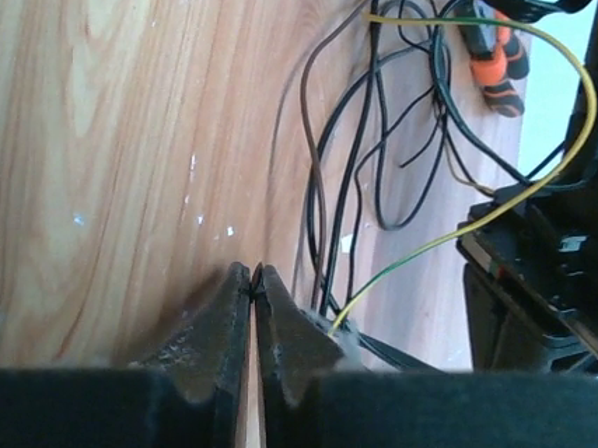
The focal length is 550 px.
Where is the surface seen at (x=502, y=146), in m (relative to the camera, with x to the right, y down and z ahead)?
(0.196, -0.076, 0.541)

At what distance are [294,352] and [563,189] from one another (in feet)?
0.455

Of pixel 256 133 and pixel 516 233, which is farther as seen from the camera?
pixel 516 233

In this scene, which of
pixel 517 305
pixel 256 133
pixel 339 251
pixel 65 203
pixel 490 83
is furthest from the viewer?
pixel 490 83

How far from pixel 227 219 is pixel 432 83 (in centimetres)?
20.6

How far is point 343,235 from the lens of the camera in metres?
0.227

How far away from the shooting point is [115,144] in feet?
0.374

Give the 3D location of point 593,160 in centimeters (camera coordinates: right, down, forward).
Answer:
(9.0, -2.0, 17.4)

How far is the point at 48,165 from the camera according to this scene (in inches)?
3.94

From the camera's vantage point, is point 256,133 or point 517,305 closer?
point 256,133

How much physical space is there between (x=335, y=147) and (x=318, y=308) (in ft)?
0.203

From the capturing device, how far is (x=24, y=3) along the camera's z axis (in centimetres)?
9.2

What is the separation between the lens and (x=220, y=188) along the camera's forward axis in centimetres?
14.9

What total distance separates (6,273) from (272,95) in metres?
0.098

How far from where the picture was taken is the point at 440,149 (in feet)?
1.105

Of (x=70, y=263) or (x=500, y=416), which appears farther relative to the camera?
(x=70, y=263)

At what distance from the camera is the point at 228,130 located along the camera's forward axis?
0.492 ft

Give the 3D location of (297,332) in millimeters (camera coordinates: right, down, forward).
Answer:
(0, 19, 96)

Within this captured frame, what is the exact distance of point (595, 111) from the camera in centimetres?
17.2

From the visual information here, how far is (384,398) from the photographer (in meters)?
0.035

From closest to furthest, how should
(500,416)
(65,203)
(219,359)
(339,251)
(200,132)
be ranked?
1. (500,416)
2. (219,359)
3. (65,203)
4. (200,132)
5. (339,251)

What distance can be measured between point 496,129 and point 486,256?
32.7 centimetres
